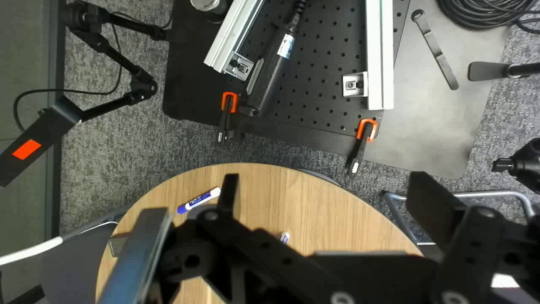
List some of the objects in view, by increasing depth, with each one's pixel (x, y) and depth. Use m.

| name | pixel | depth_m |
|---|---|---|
| grey metal wrench | [417, 16] | 0.514 |
| orange black spring clamp | [366, 132] | 0.537 |
| black handheld power tool | [267, 74] | 0.561 |
| black perforated board | [309, 108] | 0.572 |
| orange black spring clamp | [229, 101] | 0.603 |
| blue whiteboard marker | [215, 192] | 0.706 |

